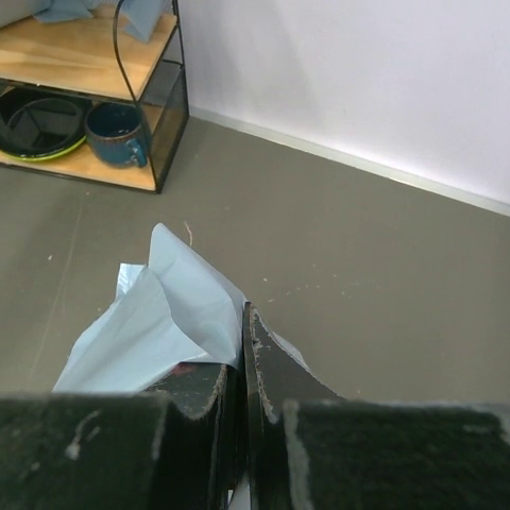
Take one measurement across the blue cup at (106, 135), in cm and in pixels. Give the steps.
Real span ≈ 7.4 cm
Edges: (86, 135), (143, 135)
Span in the image = 143 − 86 = 57 px
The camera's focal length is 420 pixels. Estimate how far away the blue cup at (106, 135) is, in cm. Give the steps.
Depth = focal length × real span ÷ span in the image = 420 × 7.4 ÷ 57 = 54.5 cm
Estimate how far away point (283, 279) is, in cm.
53.7
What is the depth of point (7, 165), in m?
0.593
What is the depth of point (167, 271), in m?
0.153
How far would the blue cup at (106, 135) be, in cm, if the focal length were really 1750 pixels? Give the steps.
Depth = focal length × real span ÷ span in the image = 1750 × 7.4 ÷ 57 = 227.2 cm
